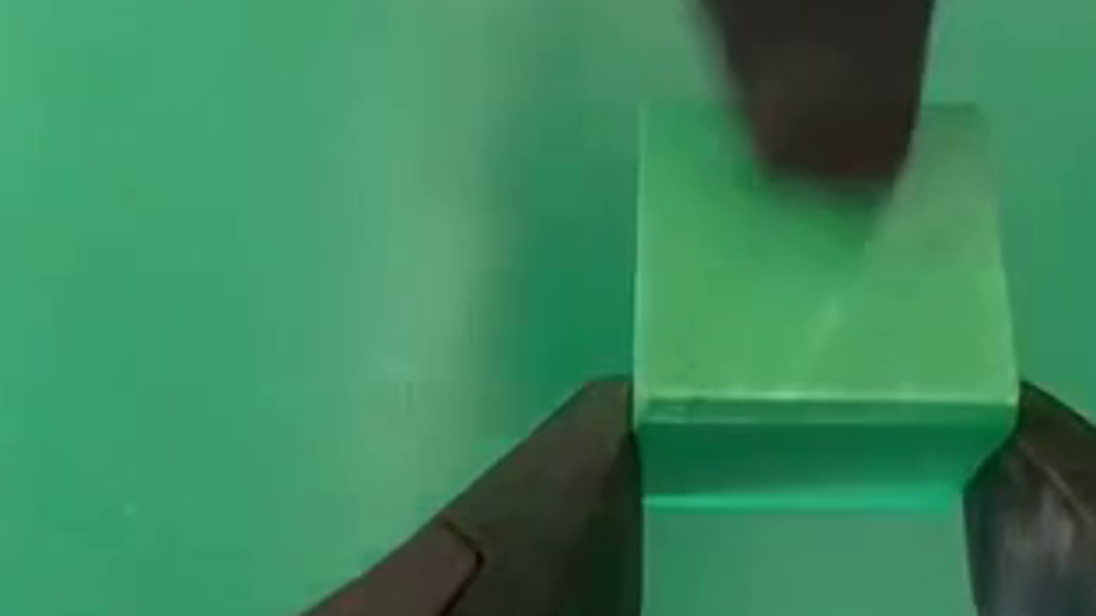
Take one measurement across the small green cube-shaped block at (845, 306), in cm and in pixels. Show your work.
True span ≈ 3.0 cm
Endpoints: (634, 309), (1009, 305)
Span in the image = sqrt((1009 - 634)^2 + (309 - 305)^2) = 375 px
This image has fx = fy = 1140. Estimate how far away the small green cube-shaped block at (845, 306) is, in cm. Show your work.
Distance from the camera = focal length * true span / span in the image = 1140 * 3.0 / 375 = 9.1 cm
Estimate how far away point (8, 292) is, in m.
0.23
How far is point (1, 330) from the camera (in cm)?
22.1
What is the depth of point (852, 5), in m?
0.09
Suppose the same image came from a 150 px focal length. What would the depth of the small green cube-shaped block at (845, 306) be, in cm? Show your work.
Distance from the camera = focal length * true span / span in the image = 150 * 3.0 / 375 = 1.2 cm
